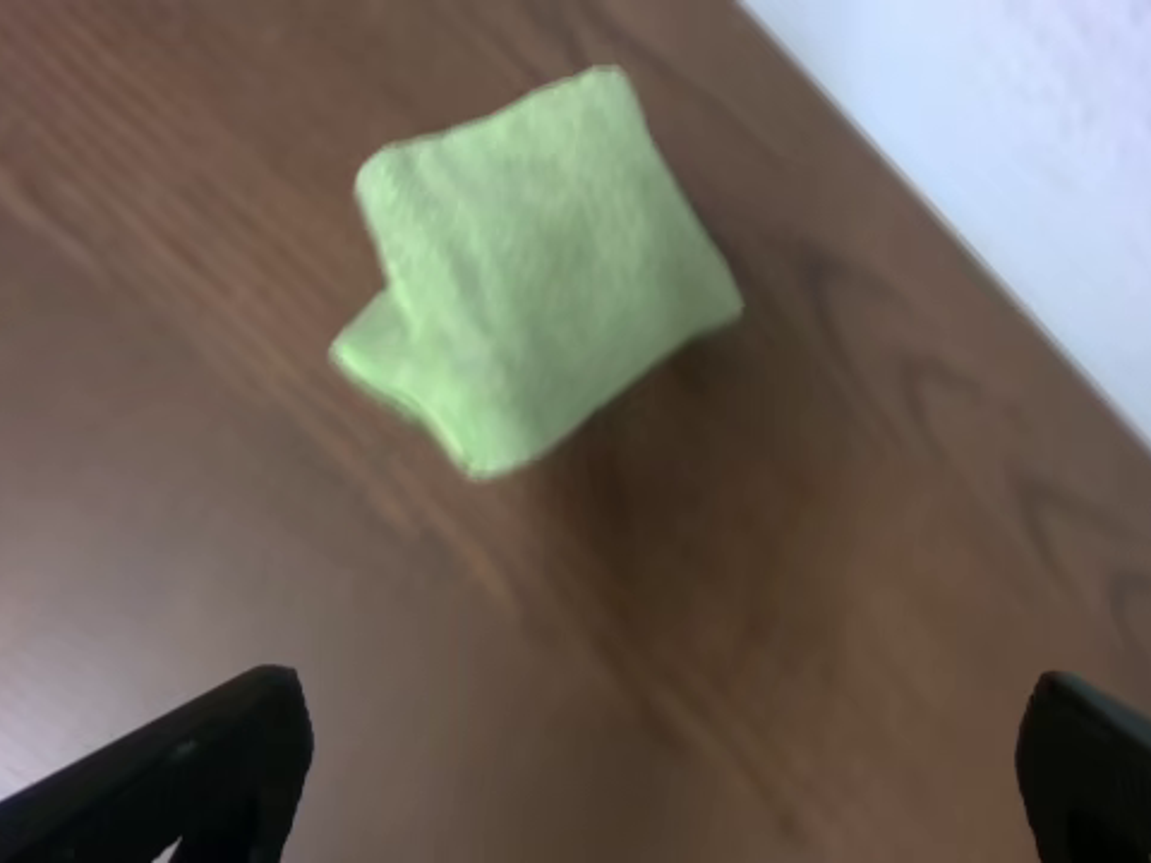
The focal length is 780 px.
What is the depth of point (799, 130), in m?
0.460
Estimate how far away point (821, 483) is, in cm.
42.2
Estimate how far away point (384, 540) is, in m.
0.330
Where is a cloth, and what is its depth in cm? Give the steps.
Pixel: (557, 274)
Edge pixels: (340, 366), (677, 188)
Apparent size = √((677 − 340)² + (366 − 188)²) = 381 px
True size ≈ 17.5 cm
Distance from the camera = focal length × true size ÷ apparent size = 780 × 17.5 ÷ 381 = 35.8 cm
